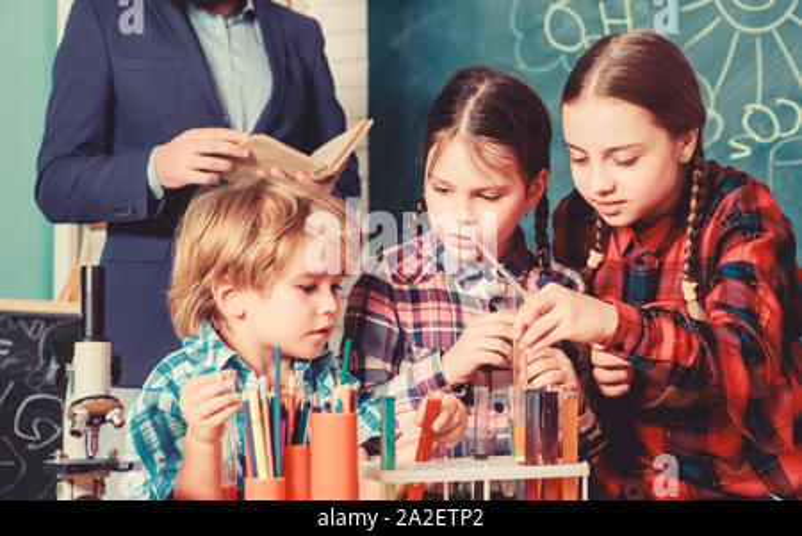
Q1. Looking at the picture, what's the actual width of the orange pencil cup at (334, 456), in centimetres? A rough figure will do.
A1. 5 centimetres

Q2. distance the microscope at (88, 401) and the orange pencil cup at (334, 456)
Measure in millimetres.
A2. 262 millimetres

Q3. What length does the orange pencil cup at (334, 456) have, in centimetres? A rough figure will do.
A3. 9 centimetres

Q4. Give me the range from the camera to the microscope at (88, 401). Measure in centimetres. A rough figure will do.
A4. 160 centimetres

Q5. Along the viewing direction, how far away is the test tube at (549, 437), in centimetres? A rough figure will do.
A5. 173 centimetres

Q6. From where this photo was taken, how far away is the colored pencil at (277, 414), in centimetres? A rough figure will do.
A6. 157 centimetres

